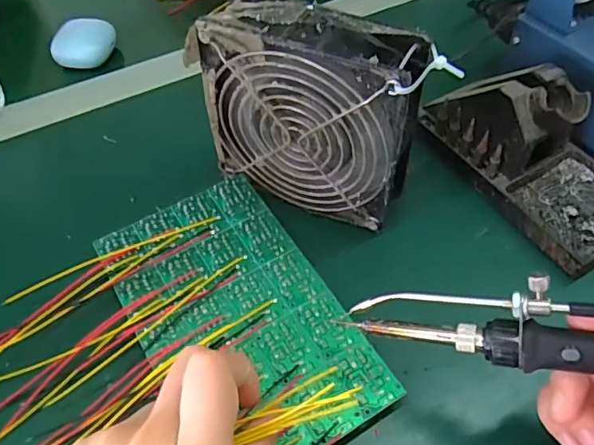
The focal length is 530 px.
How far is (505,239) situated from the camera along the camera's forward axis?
33.1 centimetres

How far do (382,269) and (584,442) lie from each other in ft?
0.48

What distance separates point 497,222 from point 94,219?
0.29 metres

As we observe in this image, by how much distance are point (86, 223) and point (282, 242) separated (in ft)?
0.56

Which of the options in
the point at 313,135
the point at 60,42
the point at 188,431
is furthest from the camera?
the point at 60,42

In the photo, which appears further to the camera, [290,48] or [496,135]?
[496,135]

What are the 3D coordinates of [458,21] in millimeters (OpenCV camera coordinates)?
(148, -184, 482)

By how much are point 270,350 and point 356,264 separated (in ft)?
0.28

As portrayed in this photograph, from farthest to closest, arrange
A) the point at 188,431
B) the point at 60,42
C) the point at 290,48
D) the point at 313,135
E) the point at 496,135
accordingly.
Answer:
the point at 60,42 → the point at 496,135 → the point at 313,135 → the point at 290,48 → the point at 188,431

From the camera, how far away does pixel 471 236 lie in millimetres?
334

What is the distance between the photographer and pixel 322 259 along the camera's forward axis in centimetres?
33.2

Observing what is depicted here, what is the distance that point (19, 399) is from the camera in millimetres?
274

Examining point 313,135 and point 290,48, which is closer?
point 290,48

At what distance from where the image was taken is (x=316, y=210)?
347 mm

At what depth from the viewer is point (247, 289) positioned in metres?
0.30

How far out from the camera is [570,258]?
309 millimetres

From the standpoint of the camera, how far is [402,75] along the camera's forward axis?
0.25m

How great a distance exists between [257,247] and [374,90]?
11.6cm

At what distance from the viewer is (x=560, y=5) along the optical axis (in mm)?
338

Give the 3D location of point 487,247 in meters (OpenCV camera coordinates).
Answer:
(0.120, 0.016, 0.330)

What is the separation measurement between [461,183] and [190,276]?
0.19m

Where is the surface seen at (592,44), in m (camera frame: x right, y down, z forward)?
(0.195, -0.117, 0.344)

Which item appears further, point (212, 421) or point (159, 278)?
point (159, 278)
